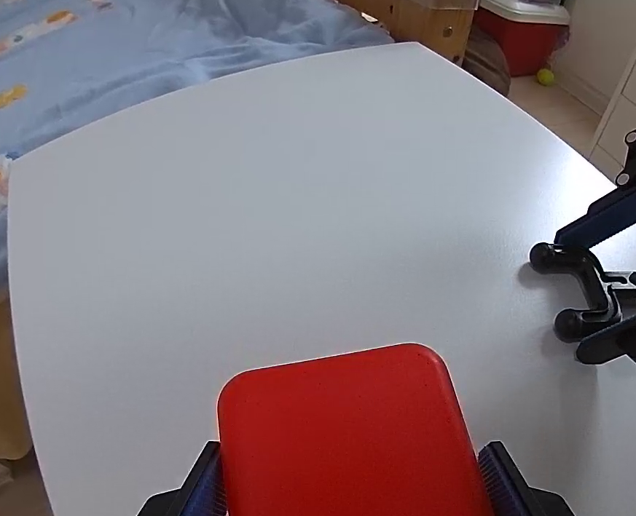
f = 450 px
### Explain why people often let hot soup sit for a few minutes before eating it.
Letting it cool a little keeps it from burning the mouth.

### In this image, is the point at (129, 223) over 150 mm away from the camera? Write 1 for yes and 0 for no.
1

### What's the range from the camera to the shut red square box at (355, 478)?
92 mm

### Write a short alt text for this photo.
A gripper works over a white tabletop beside a bed, with another black device at the right.

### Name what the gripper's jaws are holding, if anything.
a red object with rounded corners

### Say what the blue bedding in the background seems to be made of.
fabric

